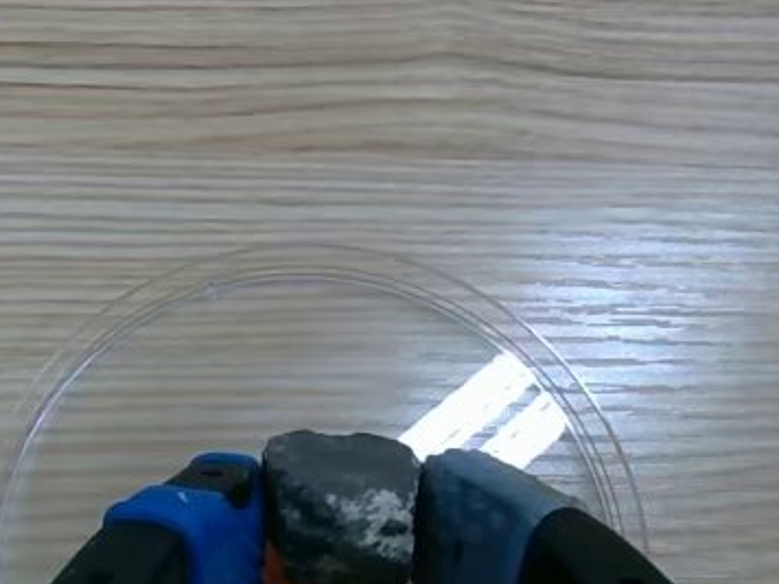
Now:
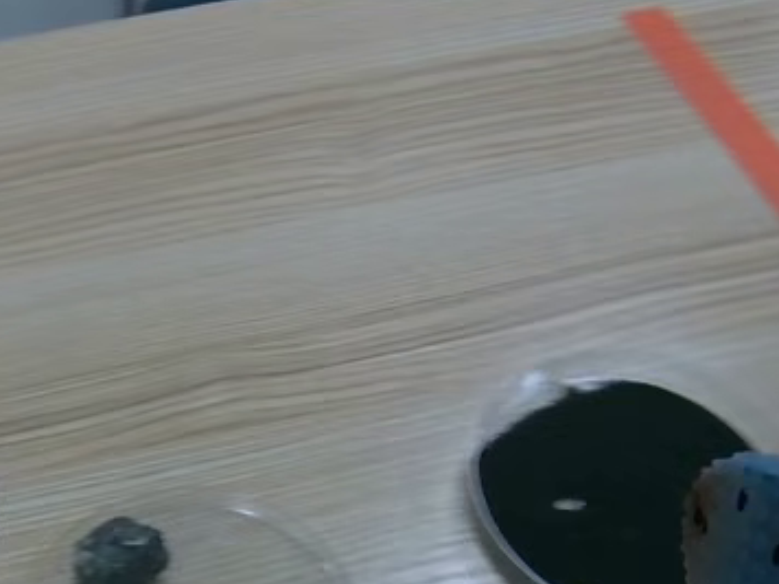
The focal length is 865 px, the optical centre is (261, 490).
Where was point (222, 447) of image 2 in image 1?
[436, 184]
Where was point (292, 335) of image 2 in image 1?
[595, 4]
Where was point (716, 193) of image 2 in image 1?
out of view
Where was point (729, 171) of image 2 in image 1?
out of view
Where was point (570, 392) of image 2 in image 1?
out of view
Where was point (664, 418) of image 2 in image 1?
out of view
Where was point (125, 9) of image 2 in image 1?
out of view
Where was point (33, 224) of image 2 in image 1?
out of view
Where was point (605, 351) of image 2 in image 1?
out of view
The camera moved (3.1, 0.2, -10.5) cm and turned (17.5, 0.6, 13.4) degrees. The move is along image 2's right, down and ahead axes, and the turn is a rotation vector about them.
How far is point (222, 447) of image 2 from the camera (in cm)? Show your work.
Match in image 1: (436, 184)
Lens distortion: small
Without the rotation = (436, 184) rotated by (-17.5, -0.6, -13.4) degrees = (375, 430)
Disparity in x = 375 - 222 = 153 px
Pixels from centre = 375 - 261 = 114 px
Depth = (focal length * move right - pixels from centre * move ahead) / disparity = (865 * 3.1 - 114 * (-10.5)) / 153 = (2681.5 - (-1197)) / 153 = 3878.5 / 153 = 25.3 cm
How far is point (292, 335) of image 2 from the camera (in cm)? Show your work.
Match in image 1: (595, 4)
Lens distortion: too large to triangulate
Depth by eye ~ 27.5 cm
